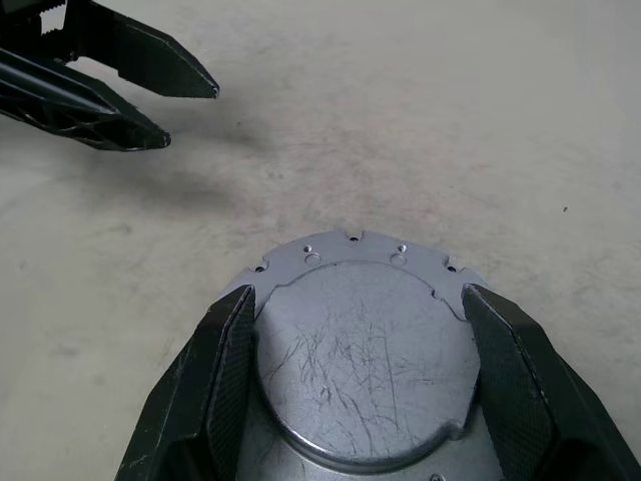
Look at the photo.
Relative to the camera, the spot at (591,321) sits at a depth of 12.7 centimeters.
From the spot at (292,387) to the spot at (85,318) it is 8.4 centimeters.
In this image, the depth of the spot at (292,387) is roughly 9.0 centimeters.
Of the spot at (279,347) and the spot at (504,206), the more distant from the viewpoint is the spot at (504,206).
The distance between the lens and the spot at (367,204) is 16.8 centimeters.
